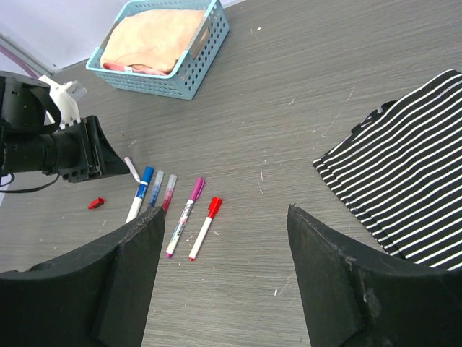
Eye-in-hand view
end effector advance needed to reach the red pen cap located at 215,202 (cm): 17.3
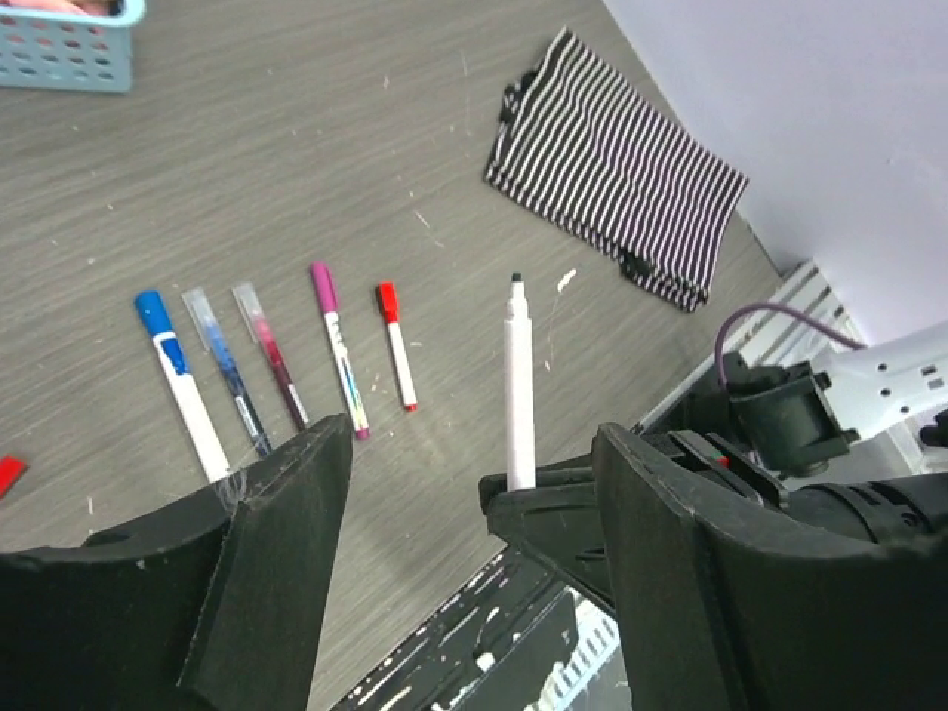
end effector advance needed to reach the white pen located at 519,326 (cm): 4.3
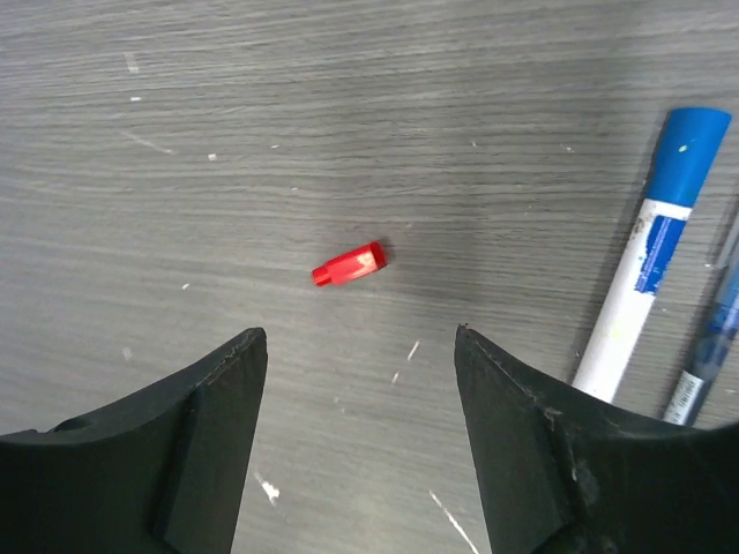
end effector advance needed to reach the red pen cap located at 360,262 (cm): 5.1
